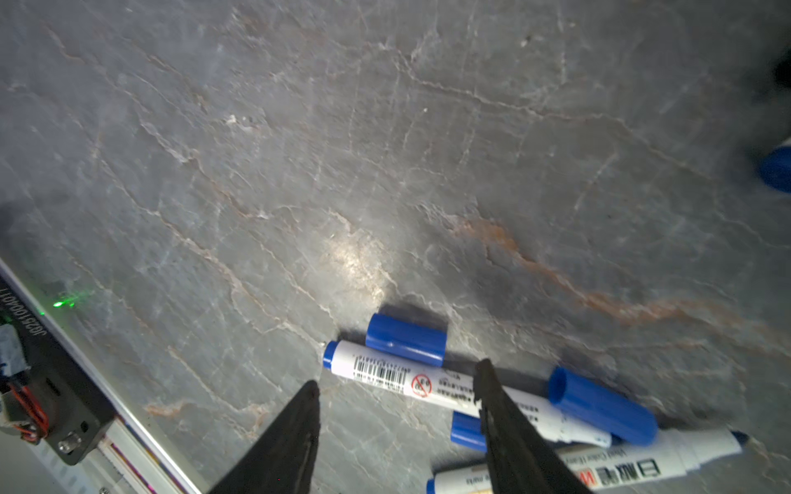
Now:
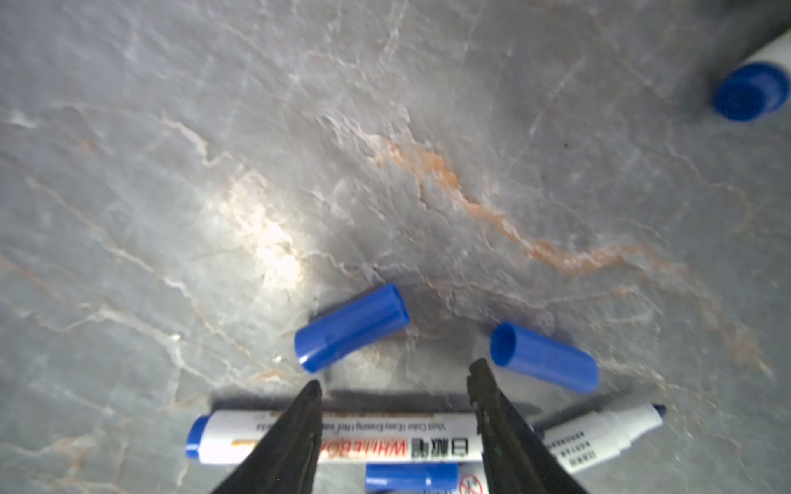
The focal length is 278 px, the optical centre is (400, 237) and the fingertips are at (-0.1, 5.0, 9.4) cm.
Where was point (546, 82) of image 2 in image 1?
[585, 171]
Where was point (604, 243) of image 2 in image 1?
[660, 297]
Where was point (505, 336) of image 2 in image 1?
[558, 379]
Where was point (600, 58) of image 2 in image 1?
[632, 150]
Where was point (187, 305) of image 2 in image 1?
[331, 323]
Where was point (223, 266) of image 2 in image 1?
[353, 299]
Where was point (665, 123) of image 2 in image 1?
[710, 195]
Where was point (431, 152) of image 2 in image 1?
[495, 225]
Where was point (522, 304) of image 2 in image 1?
[582, 346]
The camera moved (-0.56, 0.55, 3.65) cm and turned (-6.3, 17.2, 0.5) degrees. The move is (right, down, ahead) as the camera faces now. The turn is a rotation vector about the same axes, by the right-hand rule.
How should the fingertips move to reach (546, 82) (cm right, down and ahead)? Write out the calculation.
In image 1: (585, 171)
Lens distortion: small
With the camera's turn undone = (585, 171) rotated by (6.3, -17.2, -0.5) degrees = (485, 148)
Shift in y = 148 - 82 = 66 px
Pixels from centre = 148 - 237 = -89 px
Depth = (focal length * move down - pixels from centre * move ahead) / shift = (278 * 0.55 - (-89) * 3.65) / 66 = (152.9 - (-324.85)) / 66 = 477.75 / 66 = 7.2 cm
Right of the camera: about 3.8 cm
Down from the camera: about -3.8 cm
From the fingertips = (right, down, depth) - fingertips = (3.8, -3.8, 7.2) - (-0.1, 5.0, 9.4) = (3.9, -8.8, -2.2) cm
If I closed now, would that point be between the fingertips? no
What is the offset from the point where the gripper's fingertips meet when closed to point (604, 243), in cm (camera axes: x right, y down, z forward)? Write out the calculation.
In image 1: (660, 297)
Lens distortion: small
With the camera's turn undone = (660, 297) rotated by (6.3, -17.2, -0.5) degrees = (533, 256)
Shift in x = 533 - 604 = -71 px
Pixels from centre = 533 - 400 = 133 px
Depth = (focal length * move right - pixels from centre * move ahead) / shift = (278 * (-0.56) - 133 * 3.65) / (-71) = (-155.68 - 485.45) / (-71) = -641.13 / (-71) = 9.0 cm
Right of the camera = (x - centre x) * depth / focal length = (604 - 400) * 9.0 / 278 = 6.6 cm
Down from the camera = (y - centre y) * depth / focal length = (243 - 237) * 9.0 / 278 = 0.2 cm
From the fingertips = (right, down, depth) - fingertips = (6.6, 0.2, 9.0) - (-0.1, 5.0, 9.4) = (6.7, -4.8, -0.4) cm
If I closed now, would that point be between the fingertips? no
